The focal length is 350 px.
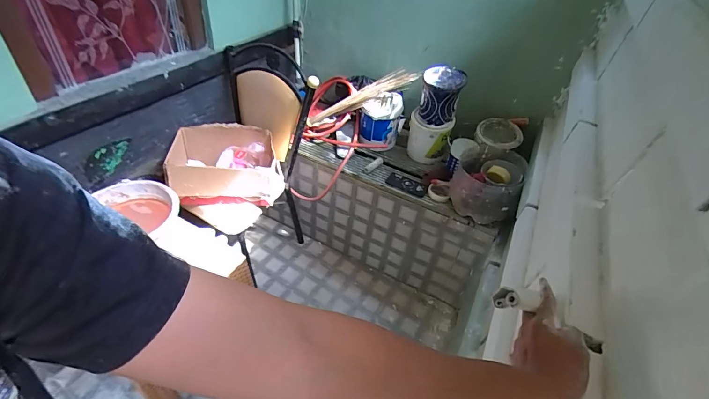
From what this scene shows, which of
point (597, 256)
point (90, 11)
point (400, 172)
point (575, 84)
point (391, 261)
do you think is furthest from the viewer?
point (391, 261)

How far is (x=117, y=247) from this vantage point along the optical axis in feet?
0.734

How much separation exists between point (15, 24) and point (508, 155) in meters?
1.463

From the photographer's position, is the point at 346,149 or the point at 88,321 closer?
the point at 88,321

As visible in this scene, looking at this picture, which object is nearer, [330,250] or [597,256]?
[597,256]

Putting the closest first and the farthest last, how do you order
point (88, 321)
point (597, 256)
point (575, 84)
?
point (88, 321)
point (597, 256)
point (575, 84)

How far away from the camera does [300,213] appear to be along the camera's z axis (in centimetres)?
176.3

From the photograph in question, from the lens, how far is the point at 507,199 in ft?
3.874

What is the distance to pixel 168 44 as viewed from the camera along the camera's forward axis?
1177mm

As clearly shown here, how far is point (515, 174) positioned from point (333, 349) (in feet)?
3.906

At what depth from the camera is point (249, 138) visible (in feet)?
4.399

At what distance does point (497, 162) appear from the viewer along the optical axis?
1.301 metres

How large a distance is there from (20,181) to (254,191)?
105.9cm

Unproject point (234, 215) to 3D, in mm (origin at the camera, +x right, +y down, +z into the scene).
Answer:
(-467, 63, 1375)

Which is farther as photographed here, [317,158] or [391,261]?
[391,261]

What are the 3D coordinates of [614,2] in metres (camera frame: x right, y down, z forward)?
(0.752, -0.569, 1.020)

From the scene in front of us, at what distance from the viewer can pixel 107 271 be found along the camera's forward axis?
8.49 inches

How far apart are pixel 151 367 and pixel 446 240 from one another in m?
1.323

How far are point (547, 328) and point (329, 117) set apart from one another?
135.3 cm

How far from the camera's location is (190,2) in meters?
1.151

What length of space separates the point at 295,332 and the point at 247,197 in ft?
3.480

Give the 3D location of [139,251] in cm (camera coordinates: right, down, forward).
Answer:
(-14.2, 3.4, 23.3)

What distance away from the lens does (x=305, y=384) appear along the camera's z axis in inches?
10.19
